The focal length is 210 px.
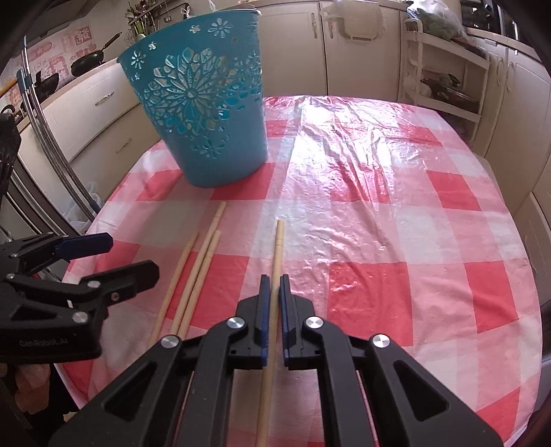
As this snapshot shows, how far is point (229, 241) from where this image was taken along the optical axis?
0.157 m

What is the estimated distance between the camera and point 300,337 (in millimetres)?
75

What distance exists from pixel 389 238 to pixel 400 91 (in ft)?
3.433

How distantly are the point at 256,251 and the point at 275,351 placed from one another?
0.229 feet

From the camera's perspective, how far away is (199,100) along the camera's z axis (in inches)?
5.03

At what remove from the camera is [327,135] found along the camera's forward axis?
23.4cm

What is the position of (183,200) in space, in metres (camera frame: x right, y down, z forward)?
(-0.092, -0.029, 0.197)

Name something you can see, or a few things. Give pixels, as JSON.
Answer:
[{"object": "steel rail", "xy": [52, 138]}, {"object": "white rack", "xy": [448, 69]}]

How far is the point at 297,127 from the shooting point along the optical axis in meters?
0.257

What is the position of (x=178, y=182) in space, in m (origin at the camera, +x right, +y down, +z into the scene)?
(-0.110, -0.054, 0.218)

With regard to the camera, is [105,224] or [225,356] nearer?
[225,356]

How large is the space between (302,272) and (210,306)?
64 millimetres

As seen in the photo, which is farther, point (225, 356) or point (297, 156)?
point (297, 156)

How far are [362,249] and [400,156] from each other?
136 millimetres

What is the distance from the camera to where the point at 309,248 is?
14.4cm

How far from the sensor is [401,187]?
166 millimetres

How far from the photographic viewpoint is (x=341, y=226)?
0.497 ft

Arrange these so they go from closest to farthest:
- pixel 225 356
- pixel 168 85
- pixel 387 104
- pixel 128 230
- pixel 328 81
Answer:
pixel 225 356 < pixel 168 85 < pixel 128 230 < pixel 387 104 < pixel 328 81
